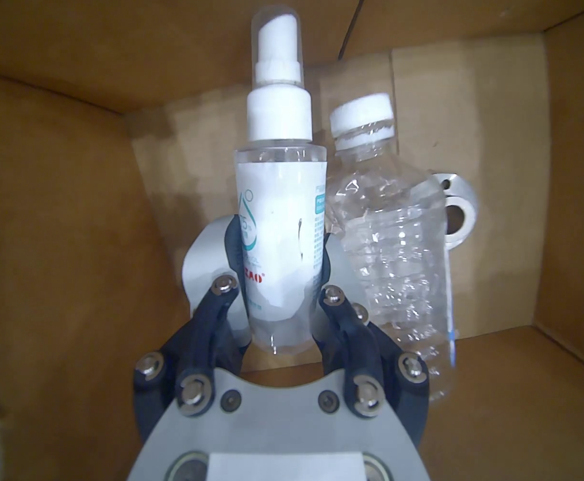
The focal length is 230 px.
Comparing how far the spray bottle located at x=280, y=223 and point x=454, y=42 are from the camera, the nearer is the spray bottle located at x=280, y=223.
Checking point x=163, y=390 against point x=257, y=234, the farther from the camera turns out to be point x=257, y=234.
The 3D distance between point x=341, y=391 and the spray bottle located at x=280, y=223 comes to 2 inches.
